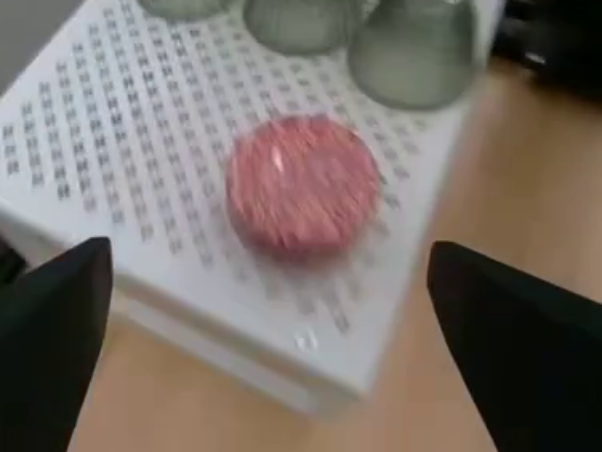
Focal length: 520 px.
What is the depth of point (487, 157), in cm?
42.5
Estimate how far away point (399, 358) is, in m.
0.354
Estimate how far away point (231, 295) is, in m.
0.224
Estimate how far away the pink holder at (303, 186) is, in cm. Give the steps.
Actual size: about 6.1 cm
Edge pixels: (226, 190), (380, 190)
Size in pixels = 380 - 226 = 154 px
Depth = focal length * actual size / size in pixels = 520 * 6.1 / 154 = 20.6 cm
